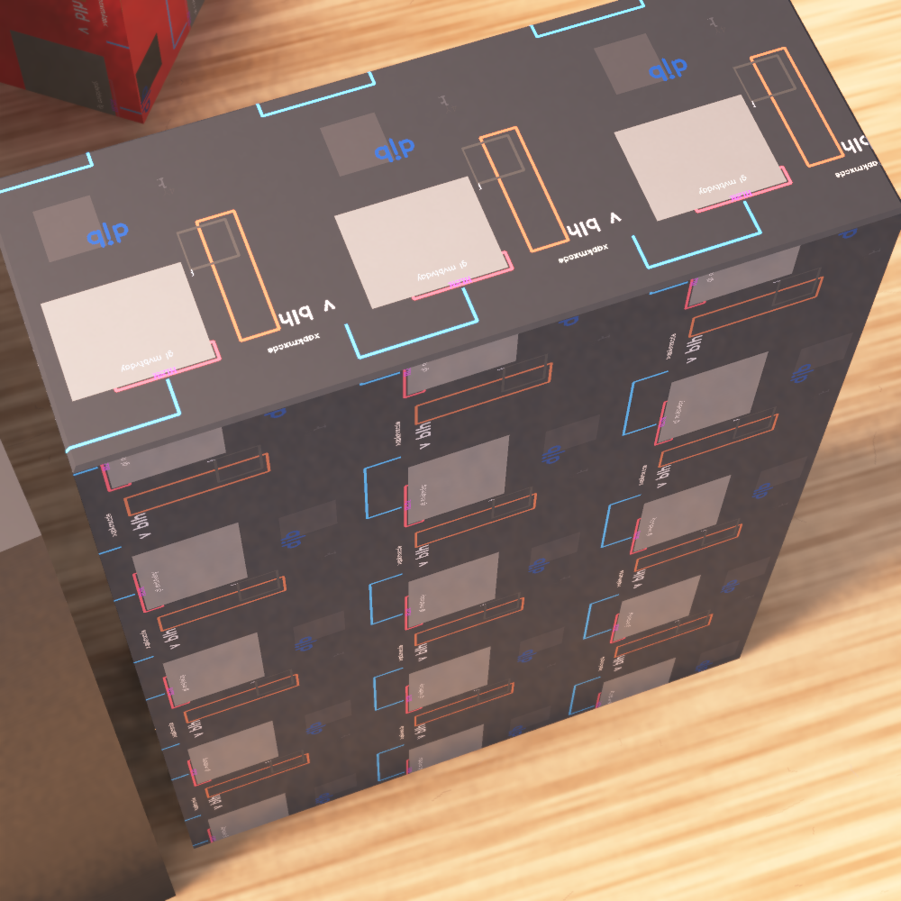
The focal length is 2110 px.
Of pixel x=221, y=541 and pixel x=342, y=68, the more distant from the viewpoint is pixel x=342, y=68.
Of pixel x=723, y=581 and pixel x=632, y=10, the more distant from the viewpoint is pixel x=723, y=581.
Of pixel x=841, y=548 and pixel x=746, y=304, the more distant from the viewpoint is pixel x=841, y=548.
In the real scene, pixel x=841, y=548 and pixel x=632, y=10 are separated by 9.2 in, point to point.
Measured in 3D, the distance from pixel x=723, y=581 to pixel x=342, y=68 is 9.2 in.
